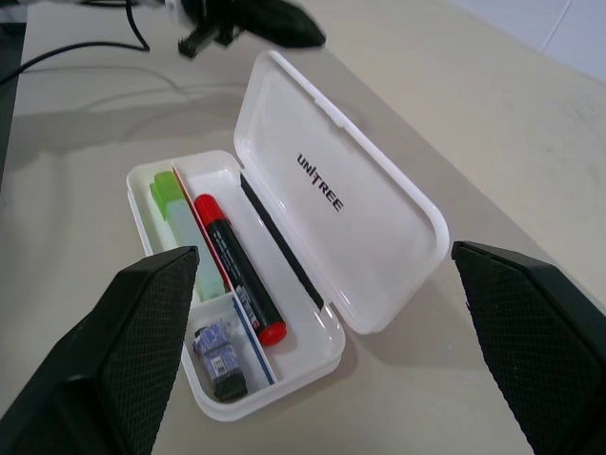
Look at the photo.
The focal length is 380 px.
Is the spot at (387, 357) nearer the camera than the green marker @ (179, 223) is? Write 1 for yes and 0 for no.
1
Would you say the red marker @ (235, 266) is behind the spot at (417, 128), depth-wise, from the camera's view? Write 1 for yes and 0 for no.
0
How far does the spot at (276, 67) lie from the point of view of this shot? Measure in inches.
About 10.0 in
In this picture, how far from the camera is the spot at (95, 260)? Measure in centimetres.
About 24.0 cm
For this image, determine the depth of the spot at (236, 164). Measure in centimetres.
About 31.1 cm
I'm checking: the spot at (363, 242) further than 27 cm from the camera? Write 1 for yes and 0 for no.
0
